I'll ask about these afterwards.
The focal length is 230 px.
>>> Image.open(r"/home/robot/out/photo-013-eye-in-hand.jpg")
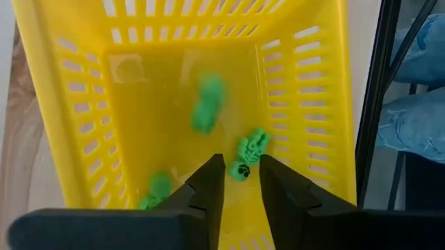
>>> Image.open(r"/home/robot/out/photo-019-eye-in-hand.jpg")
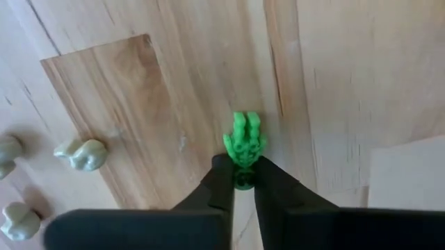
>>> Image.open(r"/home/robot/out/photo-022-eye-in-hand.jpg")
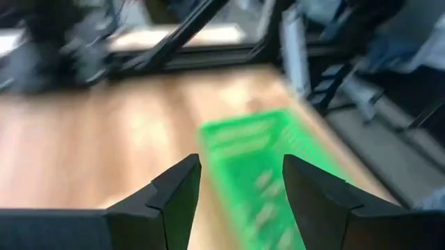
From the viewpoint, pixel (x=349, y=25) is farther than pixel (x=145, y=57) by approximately 15.5 cm.
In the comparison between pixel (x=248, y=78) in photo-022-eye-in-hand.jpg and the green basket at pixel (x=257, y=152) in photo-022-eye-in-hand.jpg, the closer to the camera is the green basket at pixel (x=257, y=152) in photo-022-eye-in-hand.jpg.
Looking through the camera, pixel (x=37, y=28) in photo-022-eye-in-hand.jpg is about 27.7 cm away.
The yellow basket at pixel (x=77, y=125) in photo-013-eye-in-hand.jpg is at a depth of 7.2 cm.
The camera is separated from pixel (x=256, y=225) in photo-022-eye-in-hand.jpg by 22.6 cm.
